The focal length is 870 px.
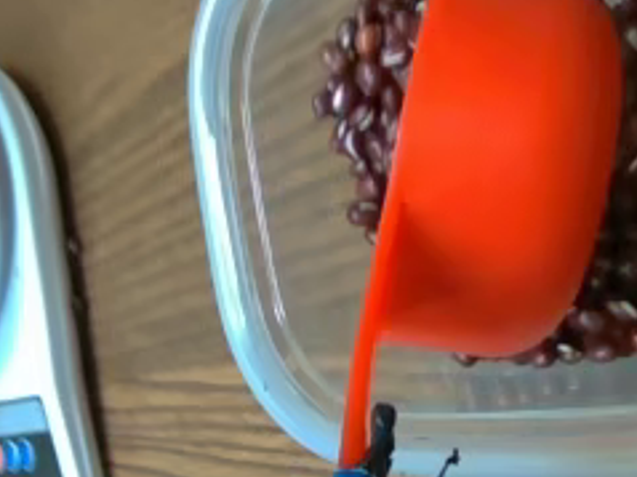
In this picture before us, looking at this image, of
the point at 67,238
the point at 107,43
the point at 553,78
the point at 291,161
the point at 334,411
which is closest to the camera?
the point at 553,78

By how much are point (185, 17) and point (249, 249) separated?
0.520 ft

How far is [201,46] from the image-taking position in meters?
0.186

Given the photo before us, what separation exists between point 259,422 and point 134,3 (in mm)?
168

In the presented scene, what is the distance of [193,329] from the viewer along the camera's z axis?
0.319m

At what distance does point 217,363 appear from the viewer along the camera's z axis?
12.16 inches

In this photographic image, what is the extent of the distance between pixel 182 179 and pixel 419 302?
0.211 m

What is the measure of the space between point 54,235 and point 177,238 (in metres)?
0.071

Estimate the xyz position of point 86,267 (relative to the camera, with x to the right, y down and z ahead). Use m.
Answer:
(-0.097, 0.012, 0.369)

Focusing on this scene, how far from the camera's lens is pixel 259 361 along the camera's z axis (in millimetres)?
179

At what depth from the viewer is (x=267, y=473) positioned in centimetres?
29.1

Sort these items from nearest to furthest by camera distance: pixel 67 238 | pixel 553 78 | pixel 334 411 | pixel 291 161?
pixel 553 78
pixel 334 411
pixel 291 161
pixel 67 238

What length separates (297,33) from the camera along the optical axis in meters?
0.192

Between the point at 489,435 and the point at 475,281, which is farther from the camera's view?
the point at 489,435

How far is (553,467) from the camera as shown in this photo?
0.463 ft

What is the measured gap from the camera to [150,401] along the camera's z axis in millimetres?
338

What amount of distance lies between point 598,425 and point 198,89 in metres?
0.108

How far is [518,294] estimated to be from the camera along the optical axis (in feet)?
0.398

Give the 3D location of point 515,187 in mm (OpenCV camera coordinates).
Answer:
(27, -7, 116)

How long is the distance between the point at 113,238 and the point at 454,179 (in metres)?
0.258

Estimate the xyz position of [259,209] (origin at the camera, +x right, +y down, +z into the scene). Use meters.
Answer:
(-0.012, -0.006, 0.188)

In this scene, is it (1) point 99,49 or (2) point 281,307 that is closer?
(2) point 281,307

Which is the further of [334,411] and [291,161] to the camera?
[291,161]
